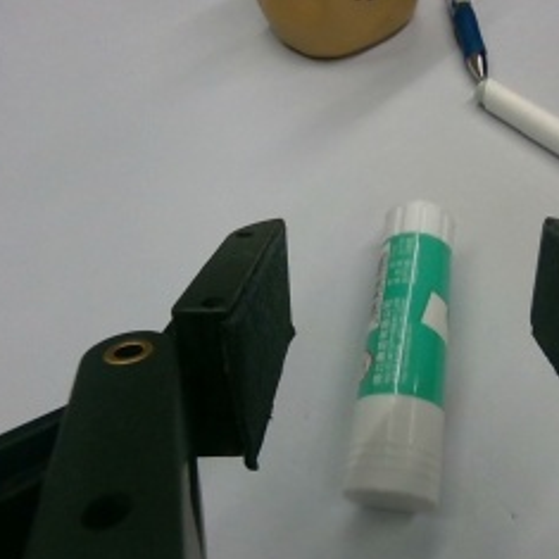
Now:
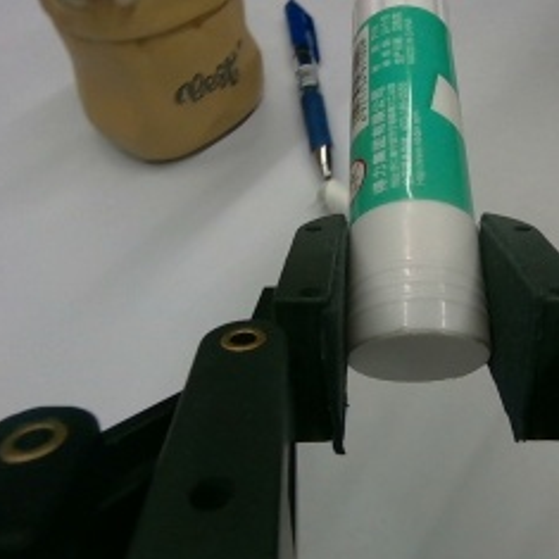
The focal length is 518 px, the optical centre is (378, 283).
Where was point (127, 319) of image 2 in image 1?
[301, 181]
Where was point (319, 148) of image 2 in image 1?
[474, 55]
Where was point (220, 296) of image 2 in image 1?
[384, 170]
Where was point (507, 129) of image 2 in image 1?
out of view
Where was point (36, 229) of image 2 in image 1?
[214, 105]
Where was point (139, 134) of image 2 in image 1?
[314, 26]
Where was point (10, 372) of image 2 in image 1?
[200, 213]
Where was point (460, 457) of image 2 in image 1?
out of view
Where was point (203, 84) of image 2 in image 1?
out of view
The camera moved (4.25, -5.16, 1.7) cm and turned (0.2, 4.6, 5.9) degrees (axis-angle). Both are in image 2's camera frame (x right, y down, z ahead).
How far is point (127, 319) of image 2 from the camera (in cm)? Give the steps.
Match in image 1: (301, 181)
Lens distortion: small
With the camera's turn undone = (301, 181) rotated by (-0.2, -4.6, -5.9) degrees = (248, 192)
Disparity in y = 192 - 319 = -127 px
Pixels from centre = 192 - 283 = -91 px
Depth = (focal length * move down - pixels from centre * move ahead) / disparity = (518 * (-5.16) - (-91) * 1.7) / (-127) = (-2672.88 - (-154.7)) / (-127) = -2518.18 / (-127) = 19.8 cm
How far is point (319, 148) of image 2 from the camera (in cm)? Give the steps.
Match in image 1: (474, 55)
Lens distortion: small
With the camera's turn undone = (474, 55) rotated by (-0.2, -4.6, -5.9) degrees = (408, 53)
Disparity in y = 53 - 148 = -95 px
Pixels from centre = 53 - 283 = -230 px
Depth = (focal length * move down - pixels from centre * move ahead) / disparity = (518 * (-5.16) - (-230) * 1.7) / (-95) = (-2672.88 - (-391)) / (-95) = -2281.88 / (-95) = 24.0 cm
